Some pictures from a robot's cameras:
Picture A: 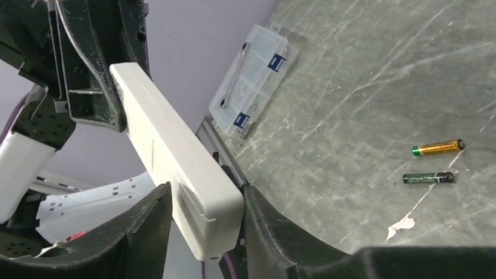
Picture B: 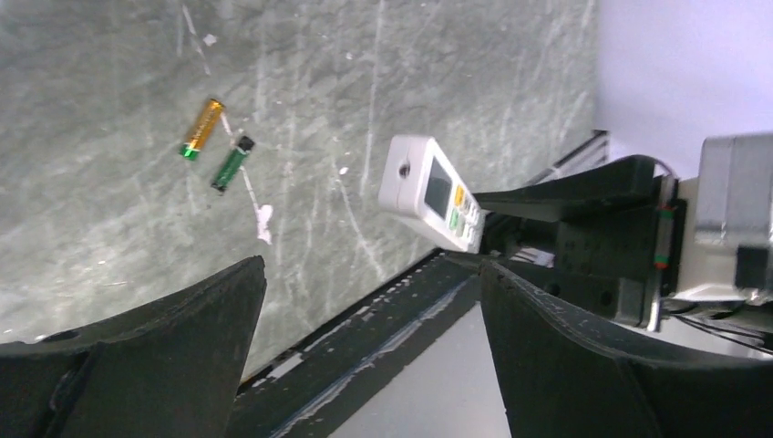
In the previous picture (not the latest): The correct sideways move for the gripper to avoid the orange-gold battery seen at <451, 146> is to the left.
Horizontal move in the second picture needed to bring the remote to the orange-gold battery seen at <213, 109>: left.
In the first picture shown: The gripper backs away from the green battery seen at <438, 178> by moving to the left.
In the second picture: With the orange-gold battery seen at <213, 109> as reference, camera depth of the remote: closer.
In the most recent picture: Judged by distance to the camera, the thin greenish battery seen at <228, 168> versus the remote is farther.
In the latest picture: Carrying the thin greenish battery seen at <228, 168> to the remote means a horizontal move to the right in the frame.
